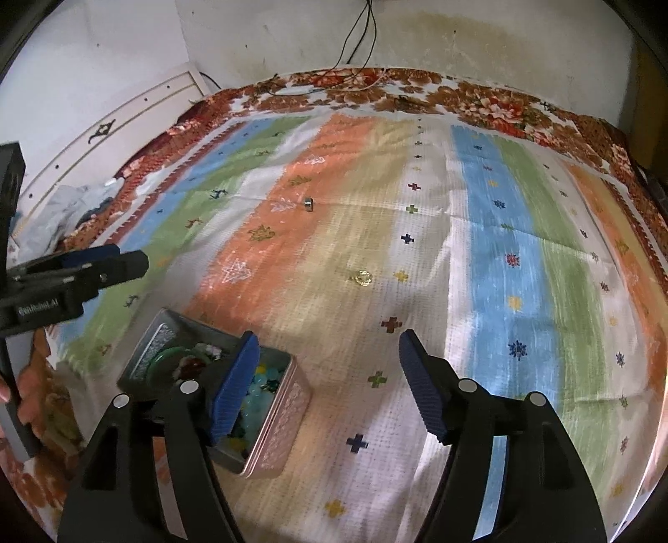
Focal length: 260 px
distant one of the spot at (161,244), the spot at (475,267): The spot at (161,244).
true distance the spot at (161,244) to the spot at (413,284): 39 centimeters.
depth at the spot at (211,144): 61 centimeters.
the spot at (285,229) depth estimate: 34 centimeters.
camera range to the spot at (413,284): 26 centimeters.
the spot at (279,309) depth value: 26 centimeters.
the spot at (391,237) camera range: 31 centimeters.
